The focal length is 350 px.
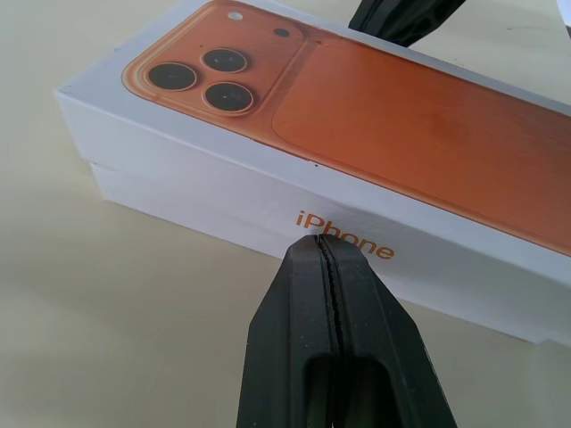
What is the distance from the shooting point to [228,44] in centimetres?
11.7

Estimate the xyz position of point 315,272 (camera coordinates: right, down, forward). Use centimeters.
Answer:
(0.6, 1.2, 7.4)

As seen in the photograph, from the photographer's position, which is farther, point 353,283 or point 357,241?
point 357,241

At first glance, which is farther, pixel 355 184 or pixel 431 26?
pixel 431 26

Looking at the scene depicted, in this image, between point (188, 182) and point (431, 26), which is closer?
point (188, 182)

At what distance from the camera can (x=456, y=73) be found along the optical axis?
0.14 metres

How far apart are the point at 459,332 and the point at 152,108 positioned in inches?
4.75

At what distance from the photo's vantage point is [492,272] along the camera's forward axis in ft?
0.30

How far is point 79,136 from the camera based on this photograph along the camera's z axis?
3.92 inches

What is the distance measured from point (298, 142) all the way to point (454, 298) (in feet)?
0.22

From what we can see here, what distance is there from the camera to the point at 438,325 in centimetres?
11.9

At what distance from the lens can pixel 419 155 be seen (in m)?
0.10

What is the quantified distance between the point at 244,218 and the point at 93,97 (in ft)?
0.17

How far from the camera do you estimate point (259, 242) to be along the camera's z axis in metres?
0.12

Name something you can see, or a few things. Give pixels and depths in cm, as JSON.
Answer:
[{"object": "white box", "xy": [186, 192], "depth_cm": 10.4}]

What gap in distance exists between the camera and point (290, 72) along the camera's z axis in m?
0.12

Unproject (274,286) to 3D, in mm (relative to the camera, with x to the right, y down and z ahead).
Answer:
(-2, 15, 76)
